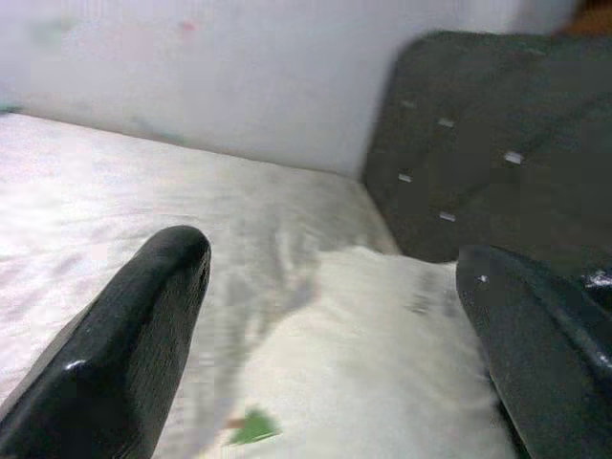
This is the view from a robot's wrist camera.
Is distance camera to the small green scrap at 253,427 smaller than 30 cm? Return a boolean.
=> False
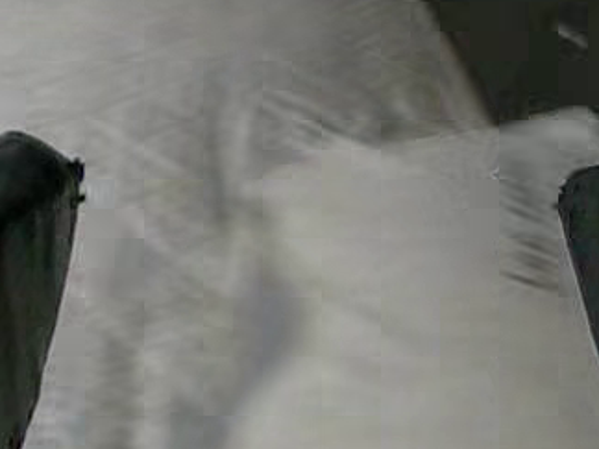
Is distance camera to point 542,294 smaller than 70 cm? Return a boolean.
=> True
